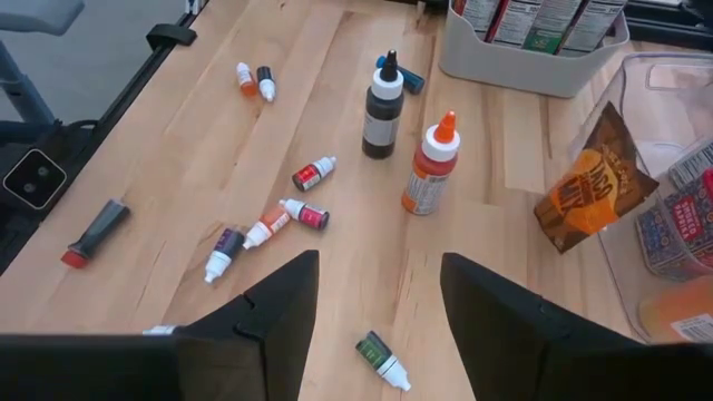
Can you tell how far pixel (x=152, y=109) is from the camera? 0.410 m
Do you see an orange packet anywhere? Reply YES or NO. YES
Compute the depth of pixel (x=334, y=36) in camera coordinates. 0.493 m
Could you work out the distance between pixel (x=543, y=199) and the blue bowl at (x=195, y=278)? I don't see the blue bowl anywhere in the frame.
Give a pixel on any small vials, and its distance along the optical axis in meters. (x=267, y=227), 0.322 m
